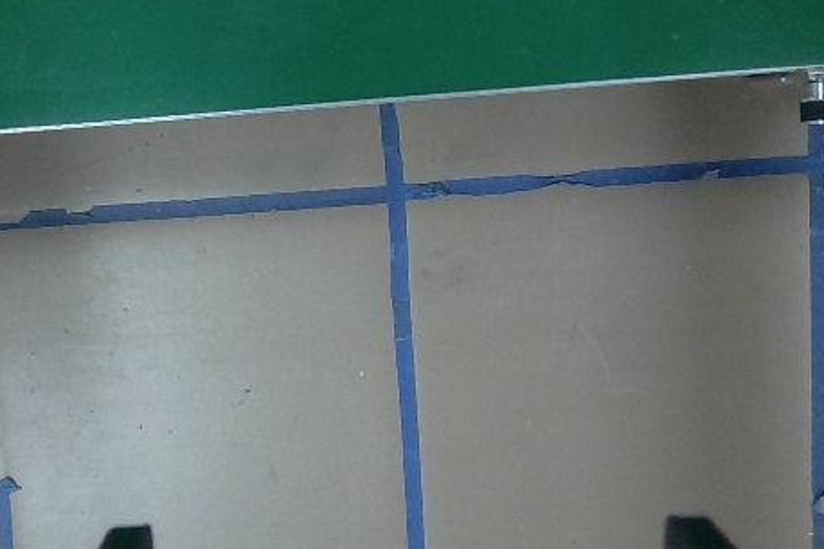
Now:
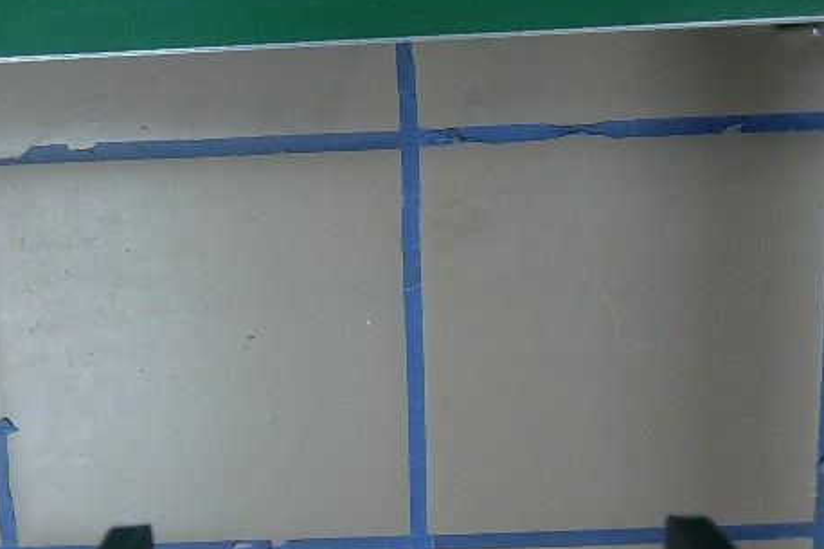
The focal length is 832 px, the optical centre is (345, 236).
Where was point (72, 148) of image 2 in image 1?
[70, 212]
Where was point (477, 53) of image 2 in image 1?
[458, 109]
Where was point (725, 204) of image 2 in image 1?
[707, 248]
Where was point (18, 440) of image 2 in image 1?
[21, 498]
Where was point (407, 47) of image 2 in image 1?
[392, 107]
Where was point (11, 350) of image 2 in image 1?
[13, 409]
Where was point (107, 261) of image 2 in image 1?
[105, 321]
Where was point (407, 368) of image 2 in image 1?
[401, 417]
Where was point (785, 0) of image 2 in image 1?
[749, 54]
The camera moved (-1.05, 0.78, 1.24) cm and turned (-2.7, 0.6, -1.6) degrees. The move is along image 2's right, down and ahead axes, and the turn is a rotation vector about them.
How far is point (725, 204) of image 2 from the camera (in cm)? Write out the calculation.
Same point in image 1: (707, 248)
Lens distortion: small
With the camera's turn undone = (707, 248) rotated by (2.7, -0.6, 1.6) degrees = (697, 219)
Parallax in x = 697 - 725 = -28 px
Pixels from centre = 697 - 345 = 352 px
Depth = (focal length × move right - pixels from centre × move ahead) / parallax = (832 × (-1.05) - 352 × 1.24) / (-28) = (-873.6 - 436.48) / (-28) = -1310.08 / (-28) = 46.8 cm
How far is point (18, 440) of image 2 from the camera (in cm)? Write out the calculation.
Same point in image 1: (21, 498)
Lens distortion: small
With the camera's turn undone = (21, 498) rotated by (2.7, -0.6, 1.6) degrees = (9, 447)
Parallax in x = 9 - 18 = -9 px, too small to triangulate
Depth by eye ≈ 48.9 cm
